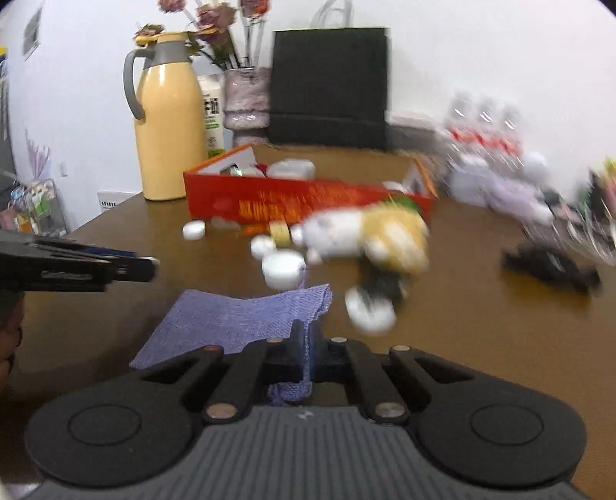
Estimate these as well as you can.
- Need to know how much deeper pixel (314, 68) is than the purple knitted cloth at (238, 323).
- 29.1 centimeters
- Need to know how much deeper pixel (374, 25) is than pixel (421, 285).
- 20.0 centimeters
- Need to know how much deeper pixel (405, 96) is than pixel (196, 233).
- 19.9 centimeters
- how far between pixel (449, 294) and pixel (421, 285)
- 3.1 centimeters
